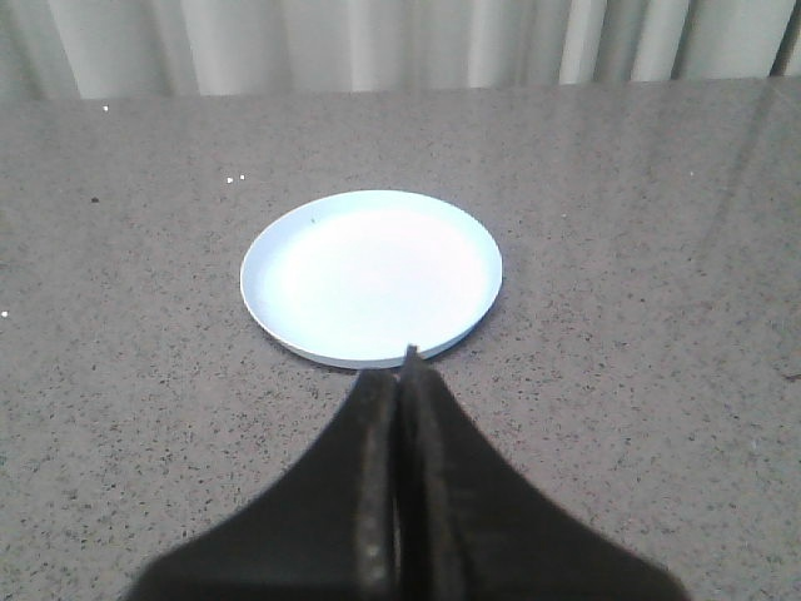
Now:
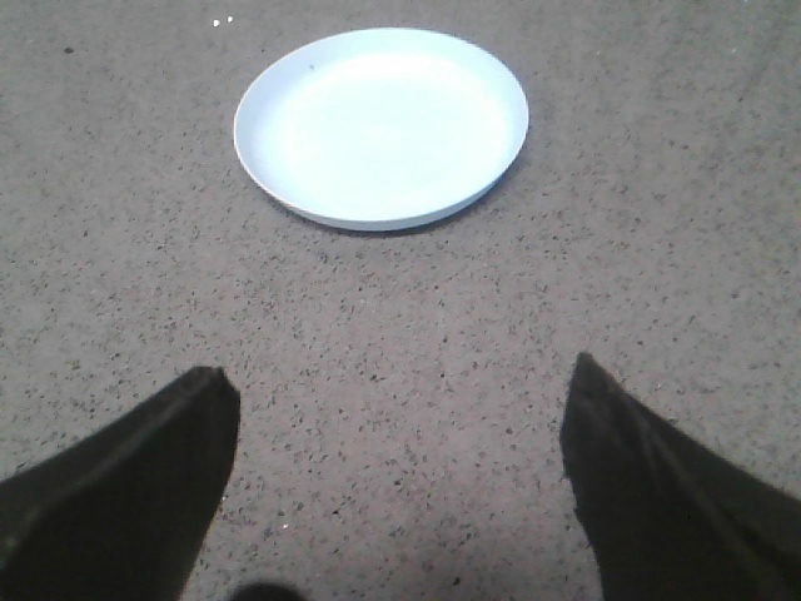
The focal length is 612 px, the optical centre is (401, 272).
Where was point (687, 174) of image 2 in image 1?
[645, 325]
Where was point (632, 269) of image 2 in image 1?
[598, 411]
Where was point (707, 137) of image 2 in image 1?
[661, 292]
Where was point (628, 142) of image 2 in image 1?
[592, 294]
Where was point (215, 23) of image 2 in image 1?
[229, 180]
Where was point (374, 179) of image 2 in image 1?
[364, 321]
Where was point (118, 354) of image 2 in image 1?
[114, 485]
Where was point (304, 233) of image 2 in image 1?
[298, 370]
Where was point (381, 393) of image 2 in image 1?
hidden
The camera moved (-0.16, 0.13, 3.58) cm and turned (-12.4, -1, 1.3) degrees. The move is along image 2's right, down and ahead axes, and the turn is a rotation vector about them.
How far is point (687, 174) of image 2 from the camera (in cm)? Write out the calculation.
Match in image 1: (645, 325)
Lens distortion: small
With the camera's turn undone = (645, 325) rotated by (12.4, 1, -1.3) degrees = (659, 186)
Shift in x = 659 - 687 = -28 px
Pixels from centre = 659 - 401 = 258 px
Depth = (focal length · move right - pixels from centre · move ahead) / shift = (612 · (-0.16) - 258 · 3.58) / (-28) = (-97.92 - 923.64) / (-28) = -1021.56 / (-28) = 36.5 cm
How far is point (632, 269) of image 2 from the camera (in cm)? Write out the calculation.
Match in image 1: (598, 411)
Lens distortion: small
With the camera's turn undone = (598, 411) rotated by (12.4, 1, -1.3) degrees = (607, 272)
Shift in x = 607 - 632 = -25 px
Pixels from centre = 607 - 401 = 206 px
Depth = (focal length · move right - pixels from centre · move ahead) / shift = (612 · (-0.16) - 206 · 3.58) / (-25) = (-97.92 - 737.48) / (-25) = -835.4 / (-25) = 33.4 cm
